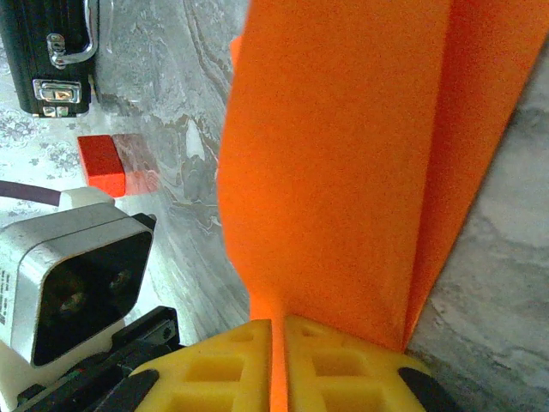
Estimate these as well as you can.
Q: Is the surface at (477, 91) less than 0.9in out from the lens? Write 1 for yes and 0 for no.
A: 0
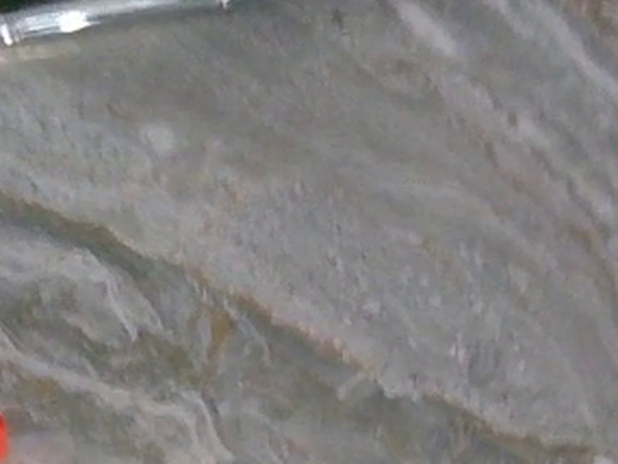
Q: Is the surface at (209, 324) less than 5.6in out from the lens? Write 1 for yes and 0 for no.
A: 0
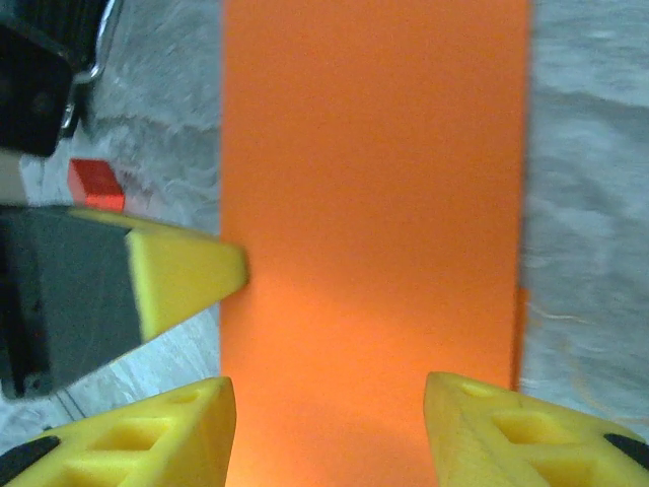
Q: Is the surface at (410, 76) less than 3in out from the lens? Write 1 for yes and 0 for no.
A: 0
